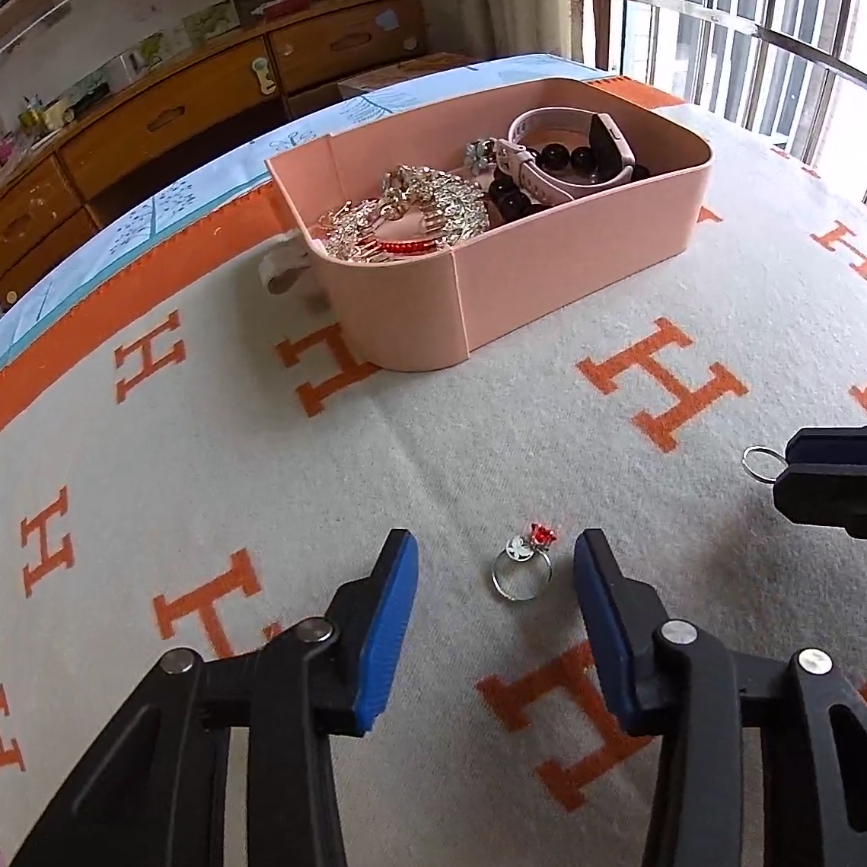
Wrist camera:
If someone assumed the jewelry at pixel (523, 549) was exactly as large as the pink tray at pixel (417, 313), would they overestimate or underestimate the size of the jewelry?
Overestimate.
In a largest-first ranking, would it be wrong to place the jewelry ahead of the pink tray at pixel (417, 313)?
Yes.
